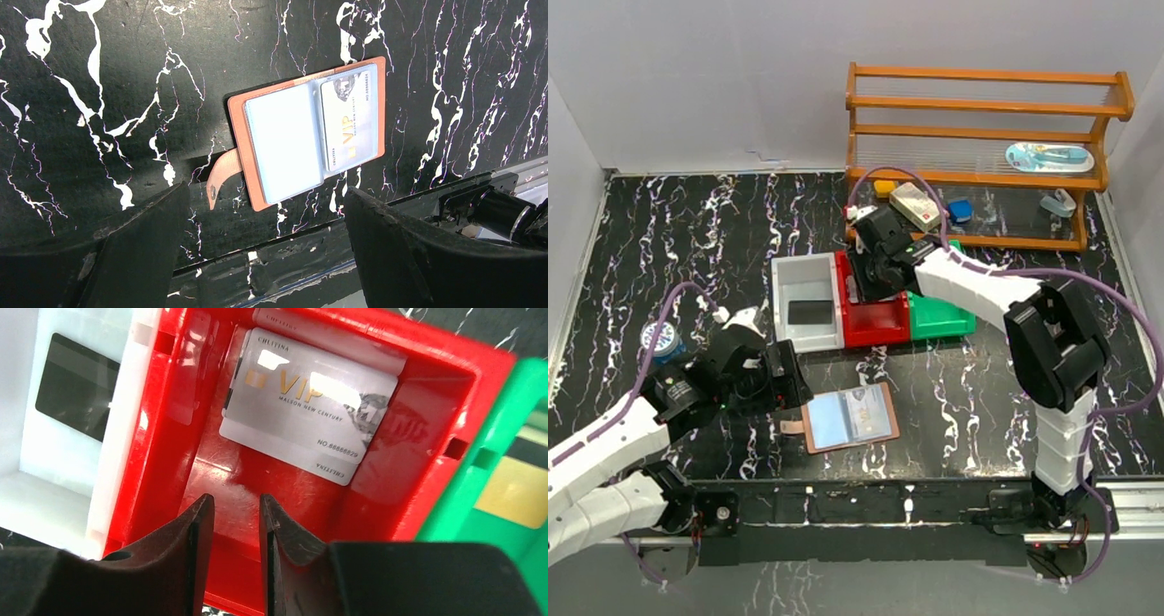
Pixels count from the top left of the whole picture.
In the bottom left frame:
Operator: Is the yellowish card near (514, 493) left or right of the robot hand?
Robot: right
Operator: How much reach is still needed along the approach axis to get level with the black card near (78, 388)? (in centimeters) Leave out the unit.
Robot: 8.5
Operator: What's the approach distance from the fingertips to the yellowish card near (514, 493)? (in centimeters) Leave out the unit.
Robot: 1.9
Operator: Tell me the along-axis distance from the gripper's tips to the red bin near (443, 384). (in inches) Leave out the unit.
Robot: 0.8
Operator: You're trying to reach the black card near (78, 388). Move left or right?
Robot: left
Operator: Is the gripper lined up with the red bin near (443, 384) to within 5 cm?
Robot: no
